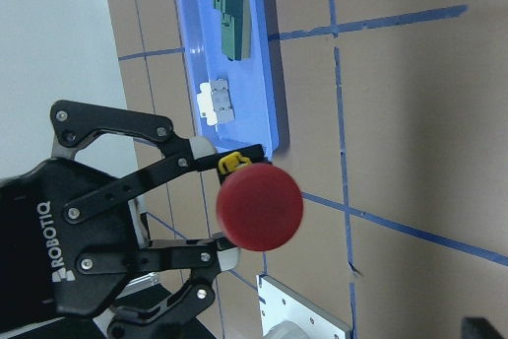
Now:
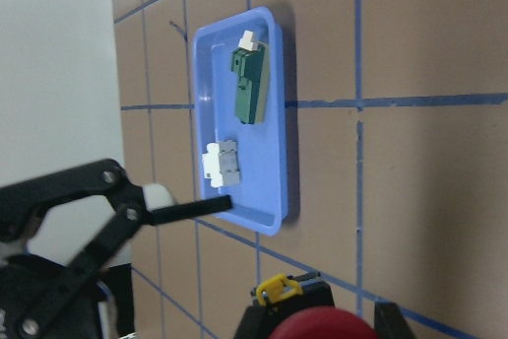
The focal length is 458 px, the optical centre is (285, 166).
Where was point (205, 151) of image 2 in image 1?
[198, 91]
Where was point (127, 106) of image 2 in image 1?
[124, 56]
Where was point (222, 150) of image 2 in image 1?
[214, 89]
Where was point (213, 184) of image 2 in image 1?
[208, 122]
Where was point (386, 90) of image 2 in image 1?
[357, 13]
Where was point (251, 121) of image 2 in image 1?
[238, 57]
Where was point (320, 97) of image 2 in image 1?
[299, 27]
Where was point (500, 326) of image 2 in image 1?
[468, 226]
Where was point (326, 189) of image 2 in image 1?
[311, 117]
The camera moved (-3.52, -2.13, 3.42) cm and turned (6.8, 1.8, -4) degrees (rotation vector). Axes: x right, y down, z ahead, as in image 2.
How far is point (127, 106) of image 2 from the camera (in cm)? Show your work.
Same point in image 1: (124, 56)
Lens distortion: small
Without the rotation = (124, 56) rotated by (-6.8, -1.8, 4) degrees = (118, 100)
Shift in x = 118 - 127 = -9 px, too small to triangulate
Depth by eye ≈ 118.8 cm
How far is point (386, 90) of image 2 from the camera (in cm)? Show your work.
Same point in image 1: (357, 13)
Lens distortion: small
Without the rotation = (357, 13) rotated by (-6.8, -1.8, 4) degrees = (349, 77)
Shift in x = 349 - 386 = -37 px
Pixels from centre = 349 - 285 = 64 px
Depth = (focal length × move right - pixels from centre × move ahead) / shift = (458 × (-3.52) - 64 × 3.42) / (-37) = (-1612.16 - 218.88) / (-37) = -1831.04 / (-37) = 49.5 cm
